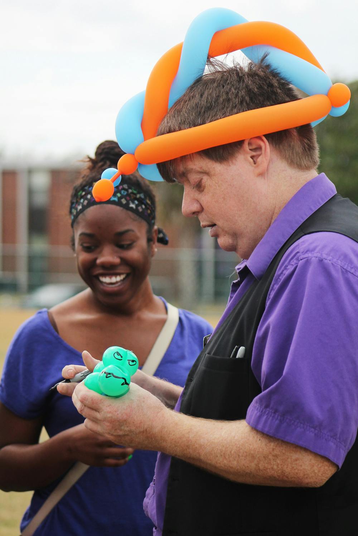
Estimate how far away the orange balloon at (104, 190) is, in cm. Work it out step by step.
Edges: (103, 178), (103, 202)
True size ~ 8.2 cm
Size in the image = 202 - 178 = 24 px
Focal length ~ 560 px
Depth = focal length * true size / size in the image = 560 * 8.2 / 24 = 191.3 cm
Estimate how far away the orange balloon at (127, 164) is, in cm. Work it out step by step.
Edges: (127, 153), (127, 175)
True size ~ 7.6 cm
Size in the image = 175 - 153 = 22 px
Depth = focal length * true size / size in the image = 560 * 7.6 / 22 = 193.5 cm
